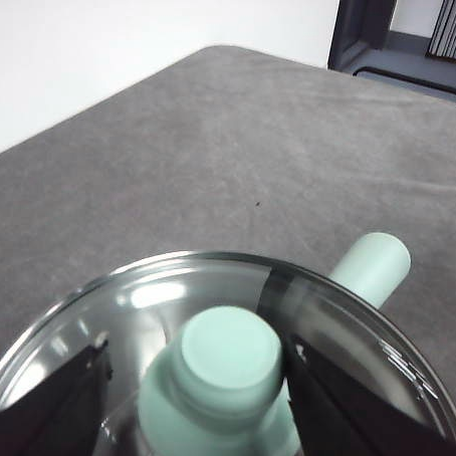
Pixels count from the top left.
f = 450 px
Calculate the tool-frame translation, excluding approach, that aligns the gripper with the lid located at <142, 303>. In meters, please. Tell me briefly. Move 0.025 meters to the left and 0.023 meters down.
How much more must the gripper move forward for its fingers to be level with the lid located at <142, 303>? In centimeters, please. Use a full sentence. Along the tool axis, the lid located at <142, 303> sits beyond the tool tip by 6.9 centimeters.
